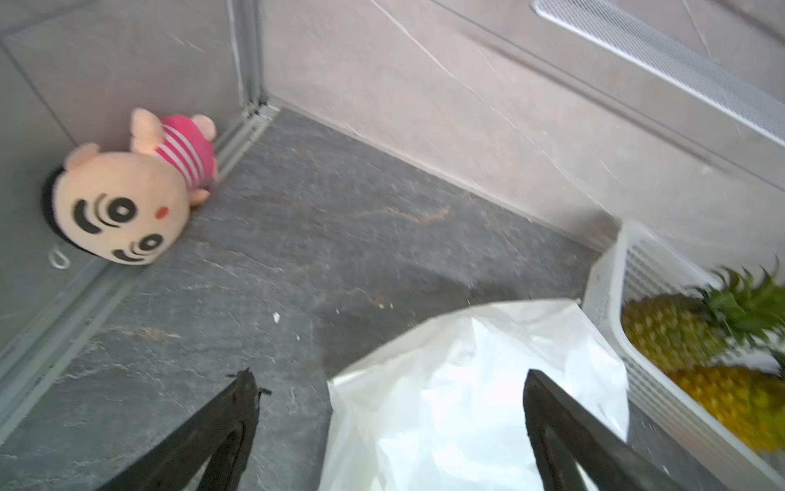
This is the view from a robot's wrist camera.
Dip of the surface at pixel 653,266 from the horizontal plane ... 77°
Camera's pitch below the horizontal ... 56°
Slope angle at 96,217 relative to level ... 54°
